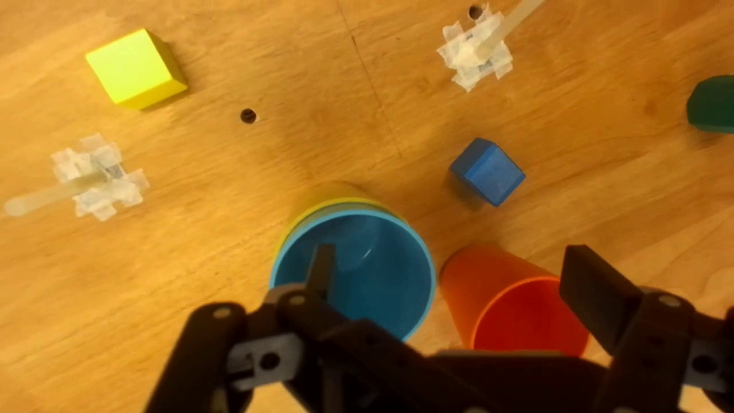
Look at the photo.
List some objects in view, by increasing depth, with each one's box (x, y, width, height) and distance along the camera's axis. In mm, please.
1. translucent plastic stick: [5, 172, 102, 44], 169 mm
2. yellow cube: [86, 29, 102, 81], 222 mm
3. yellow cup: [276, 182, 124, 69], 232 mm
4. blue cup: [270, 203, 165, 137], 254 mm
5. blue cube: [450, 138, 75, 68], 268 mm
6. orange cup: [439, 245, 150, 111], 327 mm

